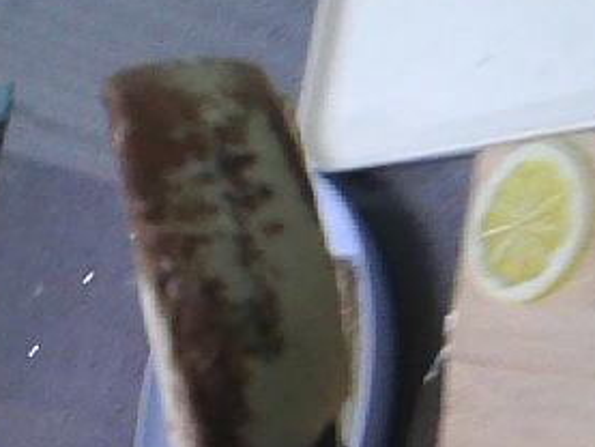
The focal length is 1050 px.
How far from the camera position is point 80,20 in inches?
40.49

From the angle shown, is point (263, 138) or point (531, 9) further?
point (531, 9)

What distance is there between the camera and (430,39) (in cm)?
48.7

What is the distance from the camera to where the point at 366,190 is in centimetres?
49.9

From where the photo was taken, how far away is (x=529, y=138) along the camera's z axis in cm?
38.7

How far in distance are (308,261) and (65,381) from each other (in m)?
0.726

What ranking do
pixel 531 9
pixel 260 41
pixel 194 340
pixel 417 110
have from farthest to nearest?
pixel 260 41
pixel 417 110
pixel 531 9
pixel 194 340

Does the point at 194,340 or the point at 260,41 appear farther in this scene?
the point at 260,41

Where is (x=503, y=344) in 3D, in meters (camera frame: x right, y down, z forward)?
(0.071, 0.042, 0.367)

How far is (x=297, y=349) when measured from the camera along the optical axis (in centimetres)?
9.3

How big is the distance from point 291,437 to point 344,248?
355mm

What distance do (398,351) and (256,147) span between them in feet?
1.153

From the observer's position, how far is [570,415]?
0.333m

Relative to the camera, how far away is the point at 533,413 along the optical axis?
346 millimetres

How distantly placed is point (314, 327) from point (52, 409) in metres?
0.738

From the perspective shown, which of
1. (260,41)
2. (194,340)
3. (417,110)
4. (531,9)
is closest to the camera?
(194,340)

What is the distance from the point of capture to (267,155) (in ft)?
0.320

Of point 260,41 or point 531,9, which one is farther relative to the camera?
point 260,41

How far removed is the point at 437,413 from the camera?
40.4 cm

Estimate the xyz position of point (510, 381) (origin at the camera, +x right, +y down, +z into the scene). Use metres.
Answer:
(0.071, 0.053, 0.360)

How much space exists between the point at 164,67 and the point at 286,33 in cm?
53.1

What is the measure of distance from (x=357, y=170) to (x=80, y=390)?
0.340 m

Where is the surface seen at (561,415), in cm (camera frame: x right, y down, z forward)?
(8.3, 6.0, 33.6)
